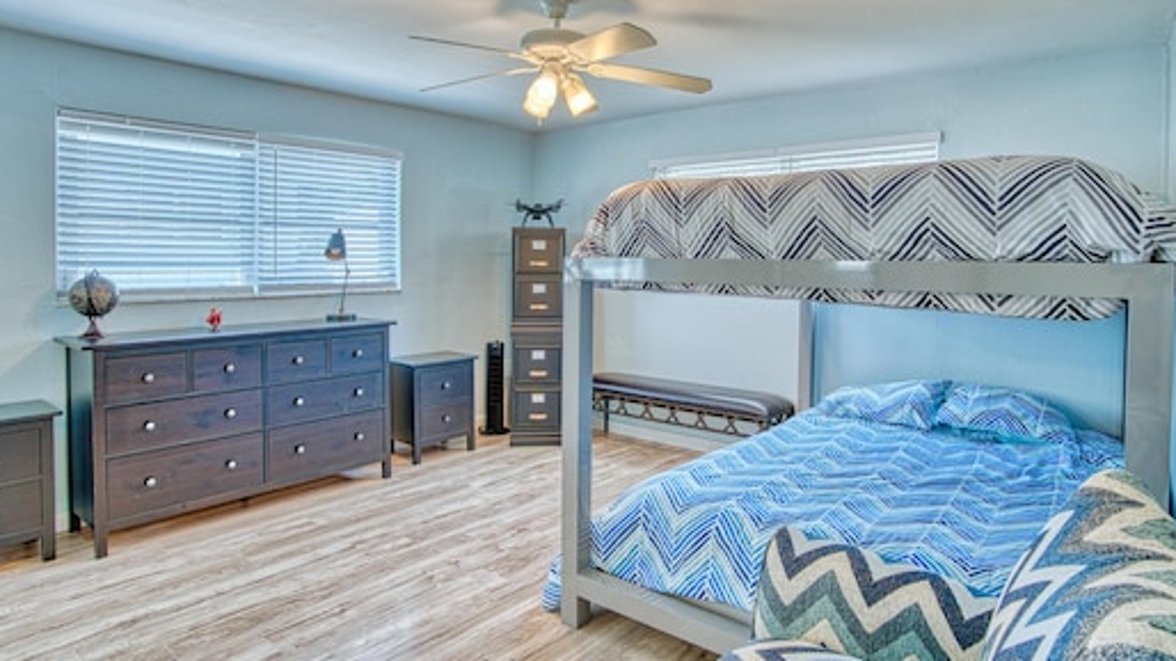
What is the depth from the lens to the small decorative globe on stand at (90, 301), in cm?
333.0
